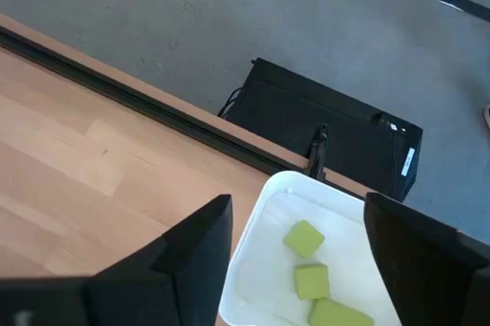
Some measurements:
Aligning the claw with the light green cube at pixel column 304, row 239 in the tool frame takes 2.5 centimetres right and 13.8 centimetres down.
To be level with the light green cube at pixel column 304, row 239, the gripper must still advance 17.9 centimetres.
